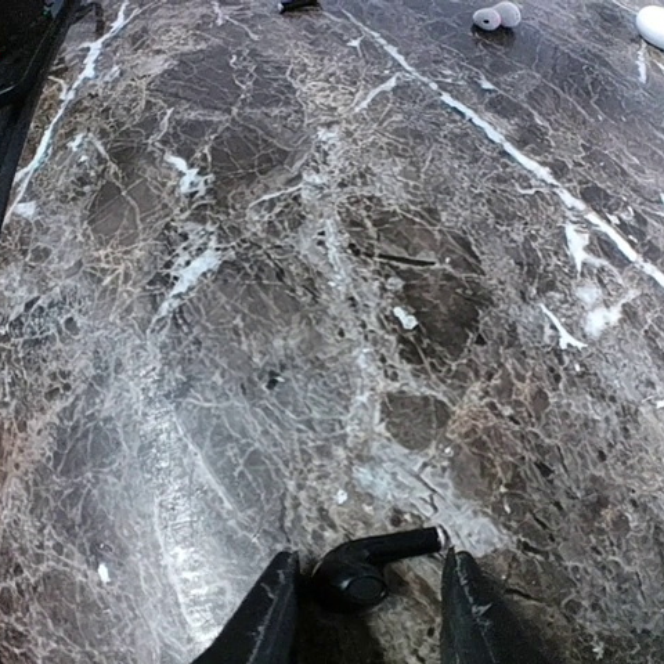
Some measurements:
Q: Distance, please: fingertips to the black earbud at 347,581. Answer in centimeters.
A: 0.5 cm.
